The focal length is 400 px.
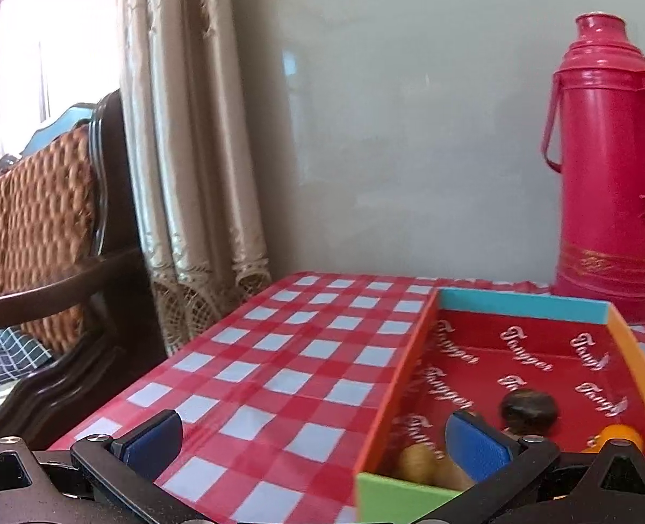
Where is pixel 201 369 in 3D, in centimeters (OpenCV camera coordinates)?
(-11.7, 10.2, 36.7)

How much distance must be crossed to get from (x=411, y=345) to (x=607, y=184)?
0.31m

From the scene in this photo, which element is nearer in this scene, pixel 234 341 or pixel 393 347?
pixel 393 347

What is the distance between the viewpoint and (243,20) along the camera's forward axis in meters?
0.64

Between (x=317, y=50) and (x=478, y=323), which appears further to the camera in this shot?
(x=317, y=50)

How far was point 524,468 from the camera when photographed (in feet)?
0.24

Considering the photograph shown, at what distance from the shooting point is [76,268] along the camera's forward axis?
63.3cm

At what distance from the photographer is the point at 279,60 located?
24.79 inches

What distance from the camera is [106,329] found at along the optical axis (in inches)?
26.24

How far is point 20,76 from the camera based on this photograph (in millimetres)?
1116

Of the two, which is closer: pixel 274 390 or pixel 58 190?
pixel 274 390

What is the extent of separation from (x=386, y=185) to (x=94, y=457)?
58.3 centimetres

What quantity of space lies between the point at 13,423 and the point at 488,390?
0.68m

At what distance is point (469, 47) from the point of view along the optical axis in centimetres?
50.4

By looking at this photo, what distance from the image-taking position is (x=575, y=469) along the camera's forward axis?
0.07 m

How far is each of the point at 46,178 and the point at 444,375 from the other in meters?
0.90

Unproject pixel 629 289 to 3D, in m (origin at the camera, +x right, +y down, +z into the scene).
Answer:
(0.347, 0.018, 0.357)

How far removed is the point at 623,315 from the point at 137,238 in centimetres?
78.7

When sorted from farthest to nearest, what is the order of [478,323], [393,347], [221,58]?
1. [221,58]
2. [393,347]
3. [478,323]

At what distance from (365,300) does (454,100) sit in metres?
0.32

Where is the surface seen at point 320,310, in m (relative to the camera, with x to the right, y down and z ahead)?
(-0.003, 0.059, 0.490)

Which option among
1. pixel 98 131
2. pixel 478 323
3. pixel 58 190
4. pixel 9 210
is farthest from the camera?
pixel 9 210

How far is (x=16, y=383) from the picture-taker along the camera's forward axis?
20.39 inches
